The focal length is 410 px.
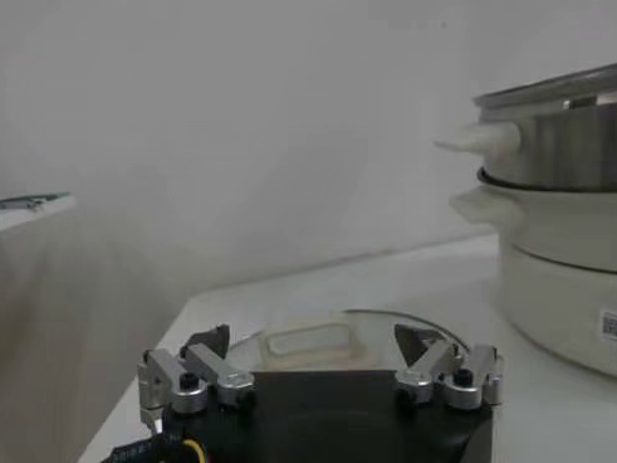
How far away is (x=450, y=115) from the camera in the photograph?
0.640 m

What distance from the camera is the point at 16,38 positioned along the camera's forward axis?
0.637 m

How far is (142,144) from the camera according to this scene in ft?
2.200

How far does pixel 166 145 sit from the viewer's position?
669 millimetres

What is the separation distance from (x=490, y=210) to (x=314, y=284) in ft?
1.080

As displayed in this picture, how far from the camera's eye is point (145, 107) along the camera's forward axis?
0.656 meters

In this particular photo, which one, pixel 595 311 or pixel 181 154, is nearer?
pixel 595 311

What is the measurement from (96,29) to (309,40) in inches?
13.21

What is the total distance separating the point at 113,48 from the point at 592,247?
2.229 feet

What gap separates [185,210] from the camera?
695 millimetres

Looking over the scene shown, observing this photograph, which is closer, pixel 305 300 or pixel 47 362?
pixel 305 300

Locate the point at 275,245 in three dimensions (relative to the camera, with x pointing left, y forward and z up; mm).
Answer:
(56, 702, -25)

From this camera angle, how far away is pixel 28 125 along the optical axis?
2.201ft

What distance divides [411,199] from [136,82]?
47.9 cm

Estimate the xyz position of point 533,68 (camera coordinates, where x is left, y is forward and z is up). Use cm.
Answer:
(-33.0, 61.7, 23.9)

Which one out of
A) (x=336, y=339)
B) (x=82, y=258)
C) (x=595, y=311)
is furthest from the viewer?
(x=82, y=258)

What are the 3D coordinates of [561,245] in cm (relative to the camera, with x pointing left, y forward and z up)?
(-19.0, 31.6, -1.1)

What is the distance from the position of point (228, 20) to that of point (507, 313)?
0.551 metres

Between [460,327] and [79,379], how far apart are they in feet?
2.392

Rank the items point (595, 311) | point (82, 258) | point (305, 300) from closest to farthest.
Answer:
point (595, 311) < point (305, 300) < point (82, 258)

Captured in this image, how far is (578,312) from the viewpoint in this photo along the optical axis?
1.031ft

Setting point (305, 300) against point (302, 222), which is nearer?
point (305, 300)

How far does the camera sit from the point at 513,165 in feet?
1.105
